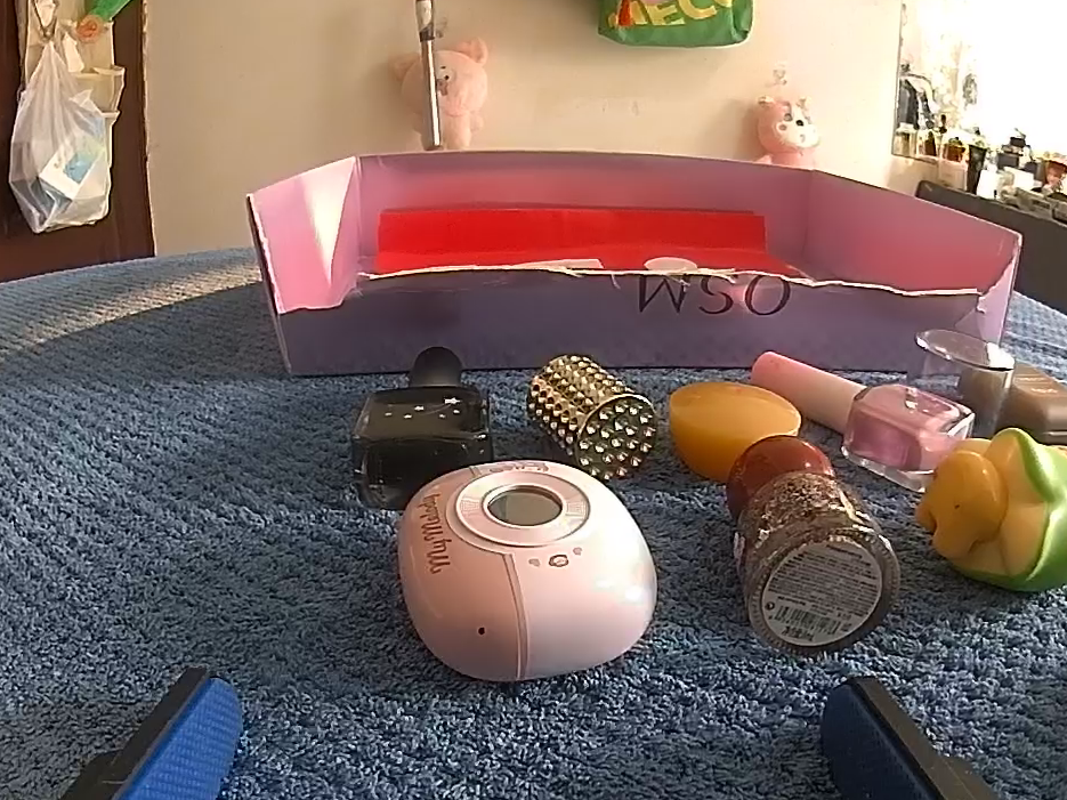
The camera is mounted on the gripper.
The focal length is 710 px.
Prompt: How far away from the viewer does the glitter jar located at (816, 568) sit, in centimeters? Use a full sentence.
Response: The glitter jar located at (816, 568) has a depth from the camera of 12.2 cm.

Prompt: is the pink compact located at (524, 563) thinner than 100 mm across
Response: yes

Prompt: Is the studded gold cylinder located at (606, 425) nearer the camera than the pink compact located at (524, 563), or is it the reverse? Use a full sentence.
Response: Of the studded gold cylinder located at (606, 425) and the pink compact located at (524, 563), the camera is closer to the pink compact.

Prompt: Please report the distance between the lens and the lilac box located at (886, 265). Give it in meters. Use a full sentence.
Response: The z-distance from the camera to the lilac box located at (886, 265) is 0.360 m.

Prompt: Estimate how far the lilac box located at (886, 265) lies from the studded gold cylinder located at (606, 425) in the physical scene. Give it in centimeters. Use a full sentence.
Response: The segment joining the studded gold cylinder located at (606, 425) and the lilac box located at (886, 265) has a length of 28.4 cm.

